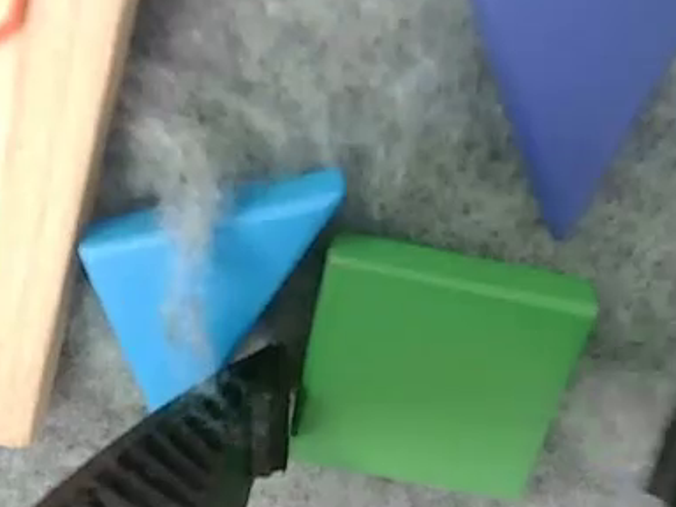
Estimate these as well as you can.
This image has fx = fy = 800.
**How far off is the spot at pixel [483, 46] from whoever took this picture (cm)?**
10 cm

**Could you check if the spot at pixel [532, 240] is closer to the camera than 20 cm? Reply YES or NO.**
YES

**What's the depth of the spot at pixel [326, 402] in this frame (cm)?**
11 cm

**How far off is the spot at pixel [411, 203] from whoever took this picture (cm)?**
11 cm

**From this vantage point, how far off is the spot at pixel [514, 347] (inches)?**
4 in

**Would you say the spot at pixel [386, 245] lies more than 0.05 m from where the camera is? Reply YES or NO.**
YES

